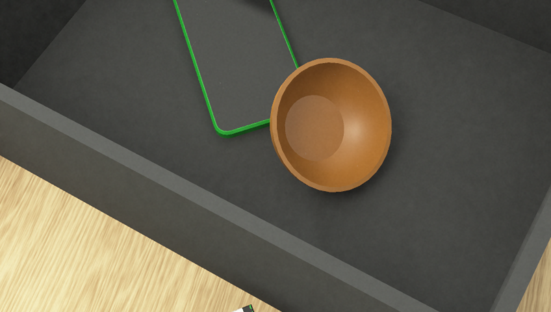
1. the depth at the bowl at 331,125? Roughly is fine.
54 cm
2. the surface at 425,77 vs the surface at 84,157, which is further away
the surface at 425,77
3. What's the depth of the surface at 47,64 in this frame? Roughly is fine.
60 cm
